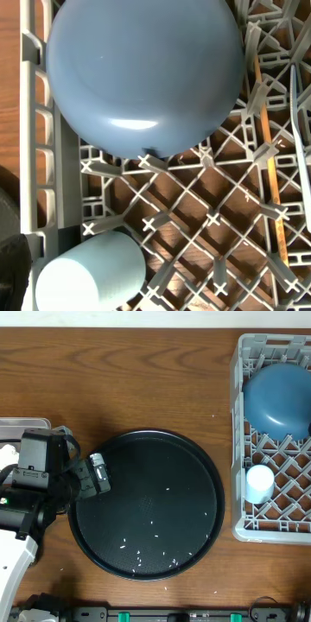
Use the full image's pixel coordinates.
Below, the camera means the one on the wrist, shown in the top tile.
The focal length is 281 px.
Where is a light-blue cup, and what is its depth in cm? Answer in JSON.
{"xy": [87, 272], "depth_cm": 22.2}
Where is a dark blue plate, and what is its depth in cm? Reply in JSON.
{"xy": [143, 70], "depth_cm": 24.0}
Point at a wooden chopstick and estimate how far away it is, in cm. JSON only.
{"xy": [272, 173], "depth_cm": 28.3}
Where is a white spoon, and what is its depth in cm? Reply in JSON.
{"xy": [300, 148], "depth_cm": 27.2}
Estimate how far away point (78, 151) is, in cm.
32.8
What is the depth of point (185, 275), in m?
0.311
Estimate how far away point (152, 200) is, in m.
0.322
